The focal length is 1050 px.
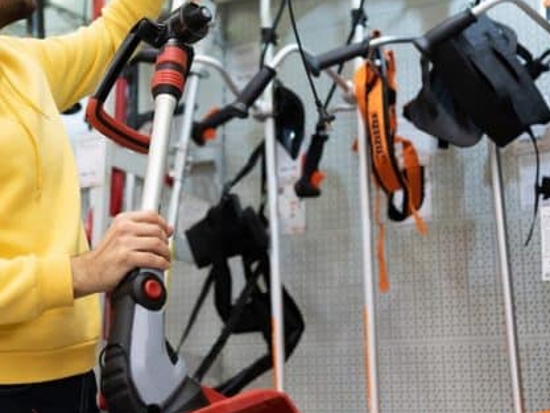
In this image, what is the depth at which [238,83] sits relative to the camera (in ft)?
11.9

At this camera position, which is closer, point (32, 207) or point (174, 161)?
point (32, 207)

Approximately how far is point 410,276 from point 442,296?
11 cm

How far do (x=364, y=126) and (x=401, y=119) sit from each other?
398mm

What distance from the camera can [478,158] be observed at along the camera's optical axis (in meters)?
3.13

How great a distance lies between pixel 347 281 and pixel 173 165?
27.1 inches

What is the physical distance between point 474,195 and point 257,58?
0.95 m

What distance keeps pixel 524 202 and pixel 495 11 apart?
23.3 inches

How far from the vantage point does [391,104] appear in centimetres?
285

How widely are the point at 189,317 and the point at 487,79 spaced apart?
146 cm

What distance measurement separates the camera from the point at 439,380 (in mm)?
3116

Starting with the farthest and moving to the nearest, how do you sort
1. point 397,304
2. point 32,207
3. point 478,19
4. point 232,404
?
1. point 397,304
2. point 478,19
3. point 32,207
4. point 232,404

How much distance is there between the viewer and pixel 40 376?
1.54 metres

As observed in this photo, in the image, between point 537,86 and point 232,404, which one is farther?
point 537,86

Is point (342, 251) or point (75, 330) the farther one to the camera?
point (342, 251)

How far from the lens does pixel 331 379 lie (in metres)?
3.30

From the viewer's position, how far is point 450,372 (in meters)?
3.11

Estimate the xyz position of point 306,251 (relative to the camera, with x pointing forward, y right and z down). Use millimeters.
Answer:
(3411, 100, 143)

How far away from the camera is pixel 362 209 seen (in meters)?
2.97

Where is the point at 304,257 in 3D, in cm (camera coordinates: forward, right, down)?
(341, 9, 16)

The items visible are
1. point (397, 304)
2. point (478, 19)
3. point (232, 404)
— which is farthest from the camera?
point (397, 304)

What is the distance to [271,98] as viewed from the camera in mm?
3075

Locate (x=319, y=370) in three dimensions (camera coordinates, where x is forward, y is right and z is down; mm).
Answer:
(3327, 137, 508)
